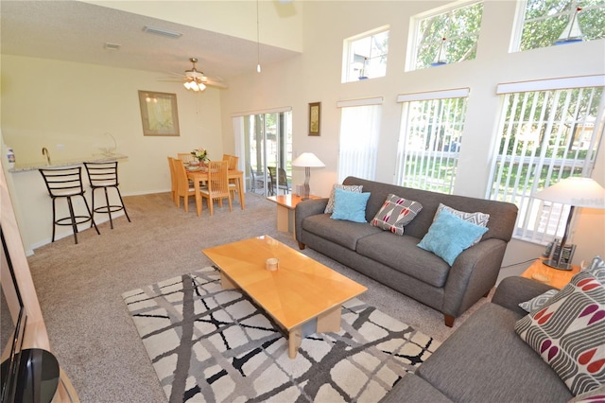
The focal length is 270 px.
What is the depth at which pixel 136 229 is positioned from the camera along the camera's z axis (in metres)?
4.05

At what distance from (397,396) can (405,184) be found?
2825 mm

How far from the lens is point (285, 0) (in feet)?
10.2

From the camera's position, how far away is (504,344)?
4.35ft

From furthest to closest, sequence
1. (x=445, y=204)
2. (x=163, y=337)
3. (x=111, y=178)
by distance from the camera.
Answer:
(x=111, y=178) → (x=445, y=204) → (x=163, y=337)

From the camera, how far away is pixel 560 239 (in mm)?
2318

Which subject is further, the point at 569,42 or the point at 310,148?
the point at 310,148

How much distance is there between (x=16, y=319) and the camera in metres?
1.27

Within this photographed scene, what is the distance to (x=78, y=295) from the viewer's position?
242 centimetres

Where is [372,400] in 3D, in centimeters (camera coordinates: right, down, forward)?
(39, 111, 150)

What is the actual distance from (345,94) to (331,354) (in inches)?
136

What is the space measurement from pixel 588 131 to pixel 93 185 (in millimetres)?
5682

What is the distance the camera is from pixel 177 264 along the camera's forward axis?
2.99 meters

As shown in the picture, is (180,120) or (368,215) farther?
(180,120)

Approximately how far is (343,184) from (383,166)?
0.61 meters

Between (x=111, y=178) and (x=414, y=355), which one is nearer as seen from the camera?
(x=414, y=355)

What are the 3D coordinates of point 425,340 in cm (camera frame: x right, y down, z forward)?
(89, 100, 195)

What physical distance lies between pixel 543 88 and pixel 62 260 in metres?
5.13

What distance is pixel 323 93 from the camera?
4.30 meters

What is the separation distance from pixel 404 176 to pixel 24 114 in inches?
259

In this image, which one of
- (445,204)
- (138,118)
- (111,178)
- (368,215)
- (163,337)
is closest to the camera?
(163,337)

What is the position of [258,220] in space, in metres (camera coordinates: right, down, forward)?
(-0.74, 0.32, 4.50)

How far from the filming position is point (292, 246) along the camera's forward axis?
11.6 feet
